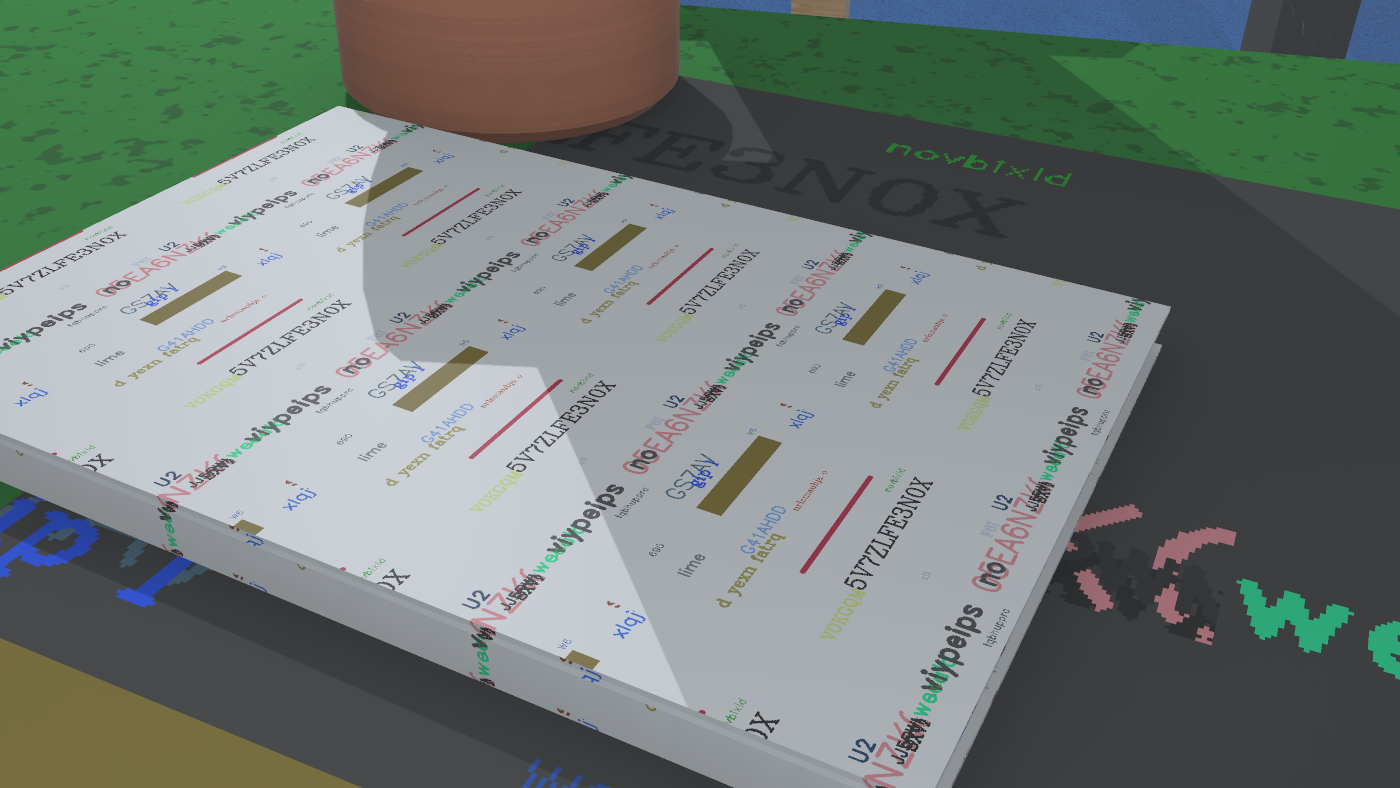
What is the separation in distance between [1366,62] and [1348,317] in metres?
0.160

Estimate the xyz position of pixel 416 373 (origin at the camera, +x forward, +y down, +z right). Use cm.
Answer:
(22.7, -0.3, -4.6)

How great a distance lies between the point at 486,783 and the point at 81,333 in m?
0.118

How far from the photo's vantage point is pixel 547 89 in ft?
1.054

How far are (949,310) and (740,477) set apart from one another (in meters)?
0.064

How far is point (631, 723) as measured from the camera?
171 millimetres

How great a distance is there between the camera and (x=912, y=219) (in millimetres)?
301

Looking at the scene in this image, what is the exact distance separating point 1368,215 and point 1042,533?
0.161m

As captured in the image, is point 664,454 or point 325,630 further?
point 664,454

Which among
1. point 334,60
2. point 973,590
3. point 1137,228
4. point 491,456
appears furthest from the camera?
point 334,60

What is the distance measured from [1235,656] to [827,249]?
11.2 cm

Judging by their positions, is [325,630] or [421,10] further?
[421,10]

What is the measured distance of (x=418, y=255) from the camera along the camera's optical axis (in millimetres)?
262

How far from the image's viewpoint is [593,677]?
0.563 ft

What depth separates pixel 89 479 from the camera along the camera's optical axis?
0.203 metres

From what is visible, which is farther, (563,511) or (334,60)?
(334,60)

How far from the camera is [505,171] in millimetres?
295

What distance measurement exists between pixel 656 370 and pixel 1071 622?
0.077 m

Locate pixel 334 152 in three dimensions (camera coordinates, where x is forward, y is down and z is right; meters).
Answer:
(0.301, -0.052, -0.079)

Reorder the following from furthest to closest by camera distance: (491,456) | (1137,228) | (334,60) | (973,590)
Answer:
(334,60) → (1137,228) → (491,456) → (973,590)

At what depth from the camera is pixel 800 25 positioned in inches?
16.12

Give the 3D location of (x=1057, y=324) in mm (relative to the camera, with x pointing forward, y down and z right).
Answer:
(246, -12, 63)

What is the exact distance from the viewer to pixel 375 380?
225mm
